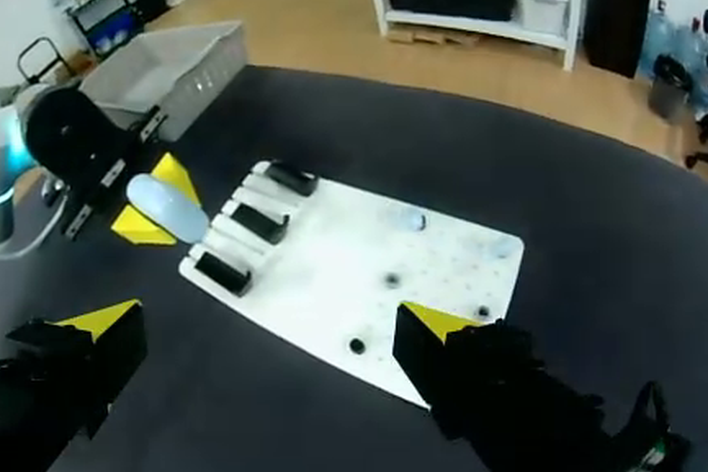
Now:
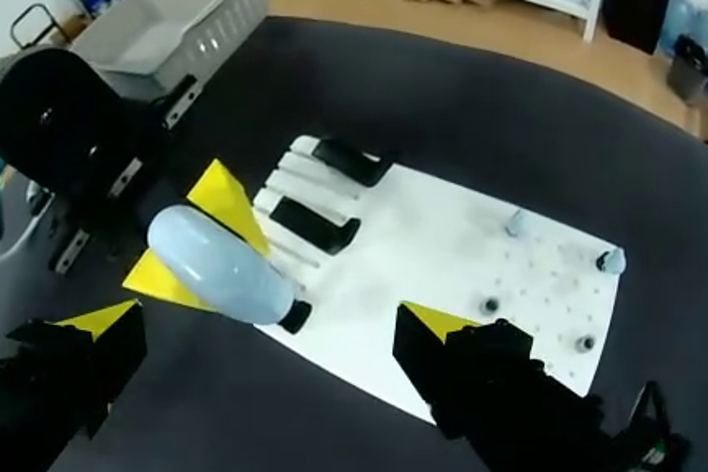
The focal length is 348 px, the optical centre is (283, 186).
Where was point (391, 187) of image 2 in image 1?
[321, 196]
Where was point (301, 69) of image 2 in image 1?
[267, 110]
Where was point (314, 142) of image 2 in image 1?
[266, 165]
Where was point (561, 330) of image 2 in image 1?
[459, 303]
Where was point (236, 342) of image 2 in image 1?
[201, 312]
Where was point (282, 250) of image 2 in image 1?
[237, 242]
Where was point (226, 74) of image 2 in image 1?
[209, 113]
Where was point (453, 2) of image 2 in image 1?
[437, 42]
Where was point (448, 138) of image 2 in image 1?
[374, 159]
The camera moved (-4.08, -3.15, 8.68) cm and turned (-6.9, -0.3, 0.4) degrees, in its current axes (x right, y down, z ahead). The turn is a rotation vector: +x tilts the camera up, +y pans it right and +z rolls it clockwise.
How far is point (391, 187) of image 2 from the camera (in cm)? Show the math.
Same point in image 1: (321, 196)
Lens distortion: small
With the camera's turn undone = (321, 196) rotated by (6.9, 0.3, -0.4) degrees = (323, 154)
Disparity in x = 323 − 391 = -68 px
Pixels from centre = 323 − 283 = 40 px
Depth = (focal length × move right − pixels from centre × move ahead) ÷ disparity = (348 × (-4.08) − 40 × 8.68) ÷ (-68) = (-1419.84 − 347.2) ÷ (-68) = -1767.04 ÷ (-68) = 26.0 cm
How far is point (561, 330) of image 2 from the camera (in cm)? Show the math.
Same point in image 1: (459, 303)
Lens distortion: too large to triangulate
Depth by eye ≈ 15.5 cm
